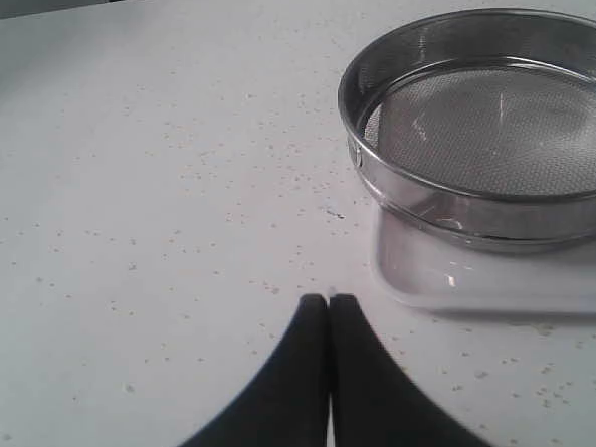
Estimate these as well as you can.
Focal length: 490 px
Rotate the picture 90 degrees anticlockwise: which edge, bottom or top, is the sieve now closer to?
Top

In the camera image, which side of the sieve, right or left, is the one nearer the gripper?
Left

